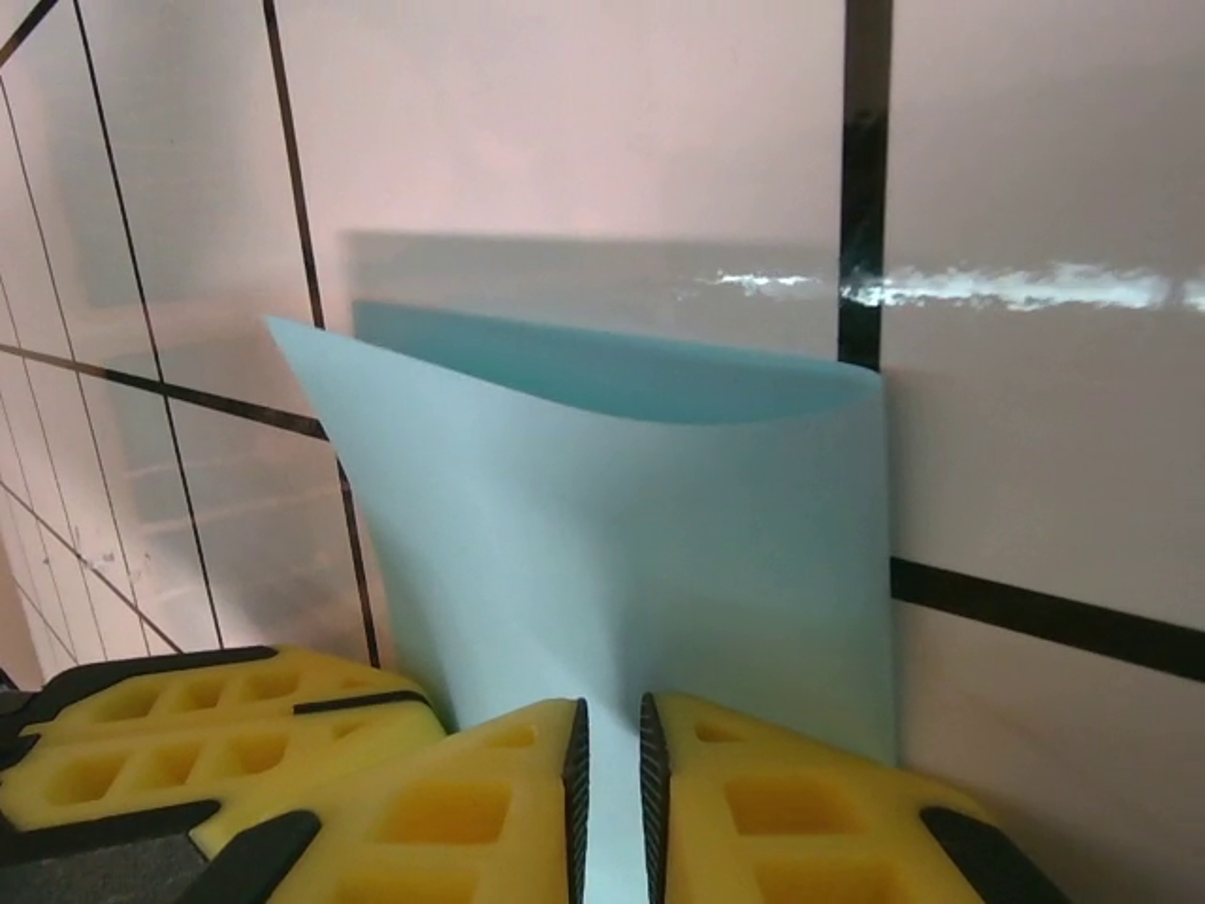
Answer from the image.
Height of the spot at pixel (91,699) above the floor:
4.4 cm
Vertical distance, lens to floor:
6.2 cm
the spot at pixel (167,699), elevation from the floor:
3.5 cm
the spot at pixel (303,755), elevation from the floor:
2.5 cm
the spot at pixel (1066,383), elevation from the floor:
0.0 cm
